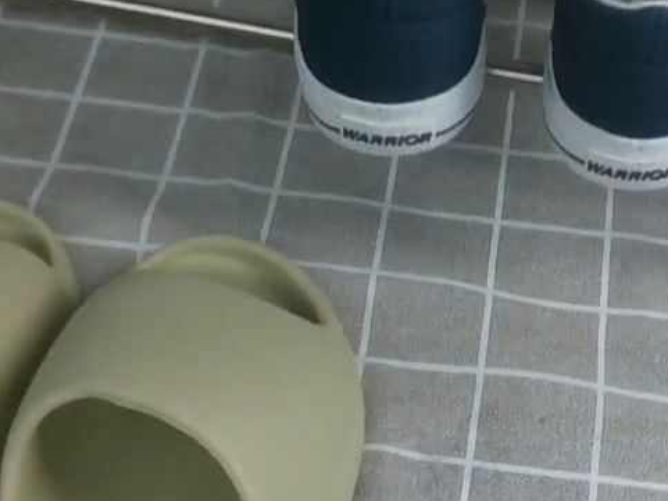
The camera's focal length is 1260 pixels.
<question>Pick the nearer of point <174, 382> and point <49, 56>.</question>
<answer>Measured from the camera, the closer of point <174, 382> and point <49, 56> is point <174, 382>.</answer>
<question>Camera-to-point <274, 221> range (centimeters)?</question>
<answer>The estimated depth of point <274, 221> from the camera is 53.5cm.</answer>
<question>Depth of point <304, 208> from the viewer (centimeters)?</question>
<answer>In camera coordinates, point <304, 208> has a depth of 53.9cm.</answer>
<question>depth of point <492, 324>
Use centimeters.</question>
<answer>Relative to the camera, point <492, 324> sits at a depth of 50.2cm.</answer>
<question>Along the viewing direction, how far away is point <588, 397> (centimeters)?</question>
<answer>The range from the camera to point <588, 397> is 48.1cm.</answer>
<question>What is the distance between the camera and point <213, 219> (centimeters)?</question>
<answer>Point <213, 219> has a depth from the camera of 53.7cm.</answer>
